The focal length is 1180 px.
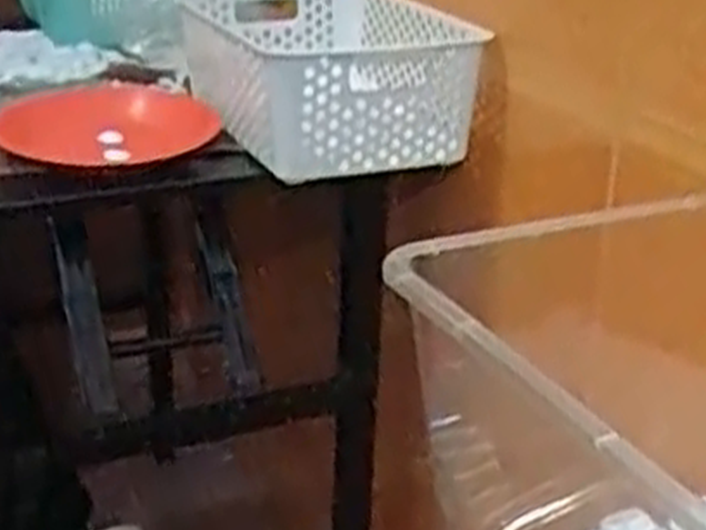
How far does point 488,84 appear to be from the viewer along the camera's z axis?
101.6 cm

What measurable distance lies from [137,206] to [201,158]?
7.1 centimetres

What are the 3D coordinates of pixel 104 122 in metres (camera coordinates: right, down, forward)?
(-0.230, -0.132, 1.086)

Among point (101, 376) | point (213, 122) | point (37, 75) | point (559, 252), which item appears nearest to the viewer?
point (559, 252)

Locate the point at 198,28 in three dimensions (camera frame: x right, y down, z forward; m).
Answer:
(-0.165, -0.252, 1.248)

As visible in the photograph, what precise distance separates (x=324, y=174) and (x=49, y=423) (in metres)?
0.46

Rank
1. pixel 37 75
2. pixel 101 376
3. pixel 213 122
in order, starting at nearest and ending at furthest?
pixel 213 122 < pixel 101 376 < pixel 37 75

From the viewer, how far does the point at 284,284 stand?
1.12 metres

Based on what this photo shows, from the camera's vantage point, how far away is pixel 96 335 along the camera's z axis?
116.2 centimetres

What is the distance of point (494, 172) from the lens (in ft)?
3.46

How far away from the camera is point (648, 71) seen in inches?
36.47

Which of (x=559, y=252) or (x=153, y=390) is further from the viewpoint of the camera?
(x=153, y=390)

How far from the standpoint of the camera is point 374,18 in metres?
1.26

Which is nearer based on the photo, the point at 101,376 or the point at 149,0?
the point at 101,376

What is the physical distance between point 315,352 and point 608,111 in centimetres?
39.6

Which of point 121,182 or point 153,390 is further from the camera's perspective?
point 153,390

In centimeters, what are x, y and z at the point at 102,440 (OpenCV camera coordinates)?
(-26.5, 18.6, 124.2)

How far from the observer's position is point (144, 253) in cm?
107.4

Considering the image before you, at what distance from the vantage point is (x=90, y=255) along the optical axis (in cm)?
106.1

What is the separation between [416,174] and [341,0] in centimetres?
29.6

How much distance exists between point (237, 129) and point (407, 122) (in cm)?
15.1

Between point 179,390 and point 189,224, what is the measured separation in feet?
0.69

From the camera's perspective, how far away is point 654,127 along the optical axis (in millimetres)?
954
